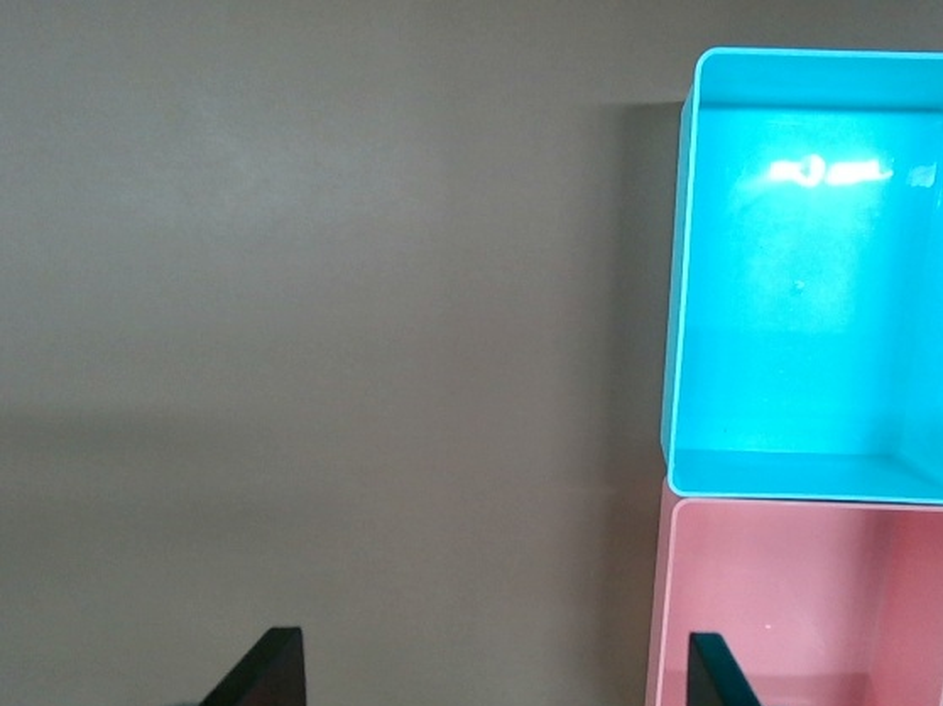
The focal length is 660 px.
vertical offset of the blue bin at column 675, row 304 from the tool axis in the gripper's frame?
Go 3.9 in up.
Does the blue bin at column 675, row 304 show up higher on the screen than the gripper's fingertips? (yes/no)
Yes.
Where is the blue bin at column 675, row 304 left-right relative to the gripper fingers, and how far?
Looks like 4.6 in right.
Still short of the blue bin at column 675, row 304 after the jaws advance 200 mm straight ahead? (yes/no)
yes
